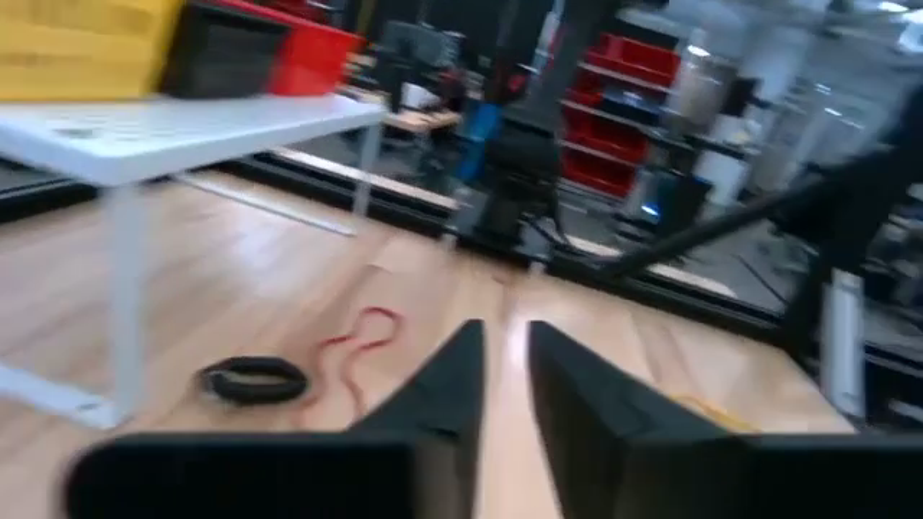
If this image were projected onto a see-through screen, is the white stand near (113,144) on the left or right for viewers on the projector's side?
left
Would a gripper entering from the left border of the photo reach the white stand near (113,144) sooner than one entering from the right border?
yes
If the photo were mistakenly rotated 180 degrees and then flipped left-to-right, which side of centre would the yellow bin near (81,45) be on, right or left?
left
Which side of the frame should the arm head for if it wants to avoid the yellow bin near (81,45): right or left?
right
